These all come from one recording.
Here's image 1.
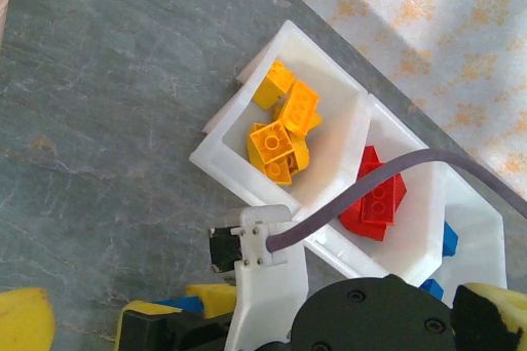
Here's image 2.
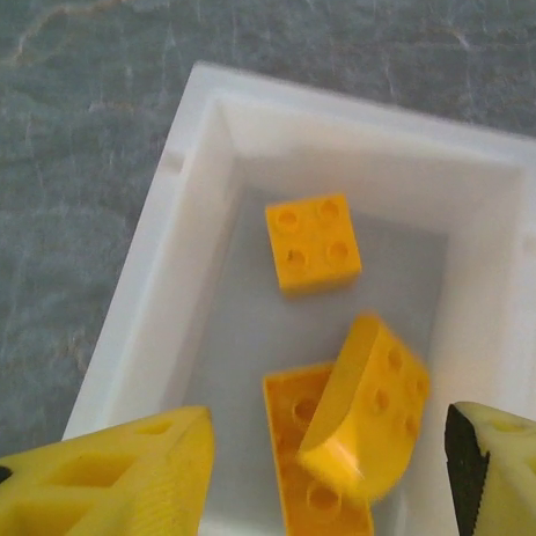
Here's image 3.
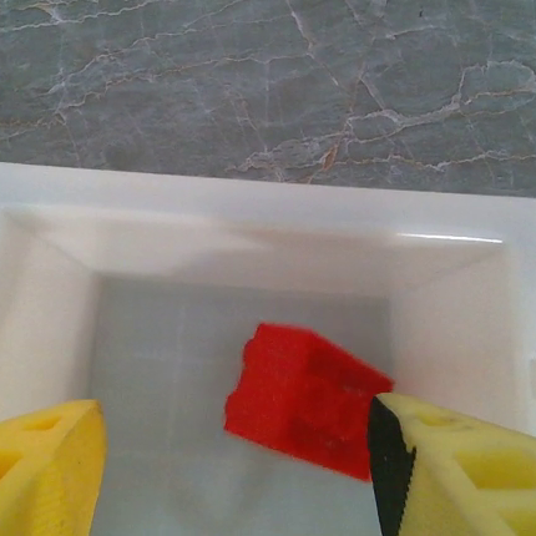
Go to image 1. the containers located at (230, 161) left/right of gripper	left
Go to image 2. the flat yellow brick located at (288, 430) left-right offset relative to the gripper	left 0.5 inches
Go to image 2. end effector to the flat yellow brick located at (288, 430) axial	2.2 inches
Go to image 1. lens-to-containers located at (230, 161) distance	13.6 inches
